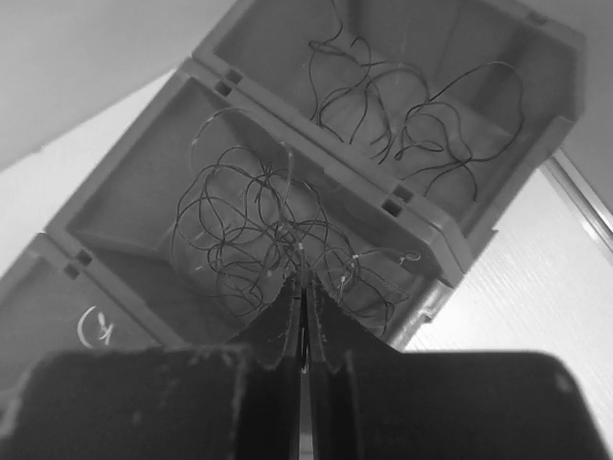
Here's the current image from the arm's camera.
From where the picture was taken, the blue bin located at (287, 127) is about 9.3 inches away.
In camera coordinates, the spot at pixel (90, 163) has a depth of 14.7 inches.
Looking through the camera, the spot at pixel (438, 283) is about 10.3 inches away.
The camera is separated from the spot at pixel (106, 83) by 14.0 inches.
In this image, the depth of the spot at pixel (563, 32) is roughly 9.0 inches.
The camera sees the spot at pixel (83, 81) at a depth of 13.4 inches.
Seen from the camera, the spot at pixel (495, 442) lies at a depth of 1.1 inches.
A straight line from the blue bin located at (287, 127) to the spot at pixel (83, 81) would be 9.2 inches long.
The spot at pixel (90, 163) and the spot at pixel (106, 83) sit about 3.1 inches from each other.
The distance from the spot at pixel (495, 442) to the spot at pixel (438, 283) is 9.7 inches.
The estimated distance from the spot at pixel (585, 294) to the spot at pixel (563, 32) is 7.9 inches.
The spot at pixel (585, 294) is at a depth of 11.8 inches.
